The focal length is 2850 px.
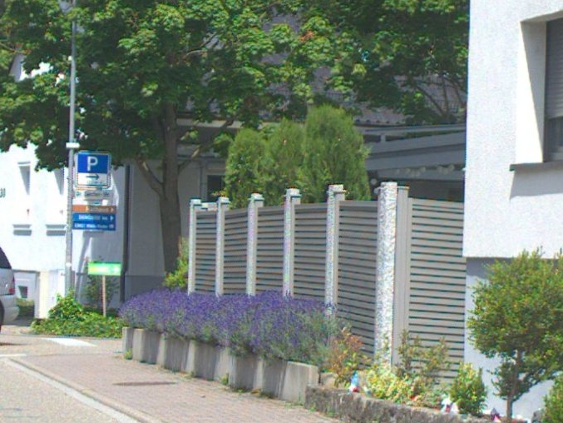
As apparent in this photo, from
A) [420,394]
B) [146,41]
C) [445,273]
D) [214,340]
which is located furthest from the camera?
[146,41]

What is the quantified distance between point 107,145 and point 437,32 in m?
6.76

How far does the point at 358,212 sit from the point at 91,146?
25380 mm

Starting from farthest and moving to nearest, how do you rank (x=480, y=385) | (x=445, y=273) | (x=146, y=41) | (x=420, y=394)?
(x=146, y=41) → (x=445, y=273) → (x=420, y=394) → (x=480, y=385)

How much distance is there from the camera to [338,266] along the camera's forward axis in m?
29.9

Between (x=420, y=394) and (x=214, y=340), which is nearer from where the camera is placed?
(x=420, y=394)

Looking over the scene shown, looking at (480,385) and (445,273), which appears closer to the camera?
(480,385)

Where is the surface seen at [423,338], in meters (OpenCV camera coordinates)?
(1.33, 1.18, 26.58)

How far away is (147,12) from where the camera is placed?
164ft

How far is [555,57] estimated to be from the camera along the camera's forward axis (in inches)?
965

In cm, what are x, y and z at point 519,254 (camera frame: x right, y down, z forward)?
(209, 37, 2509)

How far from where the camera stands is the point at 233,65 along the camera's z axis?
5200 cm

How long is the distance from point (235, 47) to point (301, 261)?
20.4 metres

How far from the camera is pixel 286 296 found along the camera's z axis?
29.3 meters

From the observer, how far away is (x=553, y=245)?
2393cm

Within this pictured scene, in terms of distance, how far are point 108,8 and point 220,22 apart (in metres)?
1.98

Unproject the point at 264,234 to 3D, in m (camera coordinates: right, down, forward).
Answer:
(-0.21, 0.27, 34.57)

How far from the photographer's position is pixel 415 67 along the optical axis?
5654cm

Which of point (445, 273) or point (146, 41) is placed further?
point (146, 41)

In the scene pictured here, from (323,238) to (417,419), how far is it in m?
8.49

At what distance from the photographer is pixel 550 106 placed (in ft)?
80.2

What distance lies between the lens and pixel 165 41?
1952 inches

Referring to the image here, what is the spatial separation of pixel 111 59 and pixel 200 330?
19382 millimetres
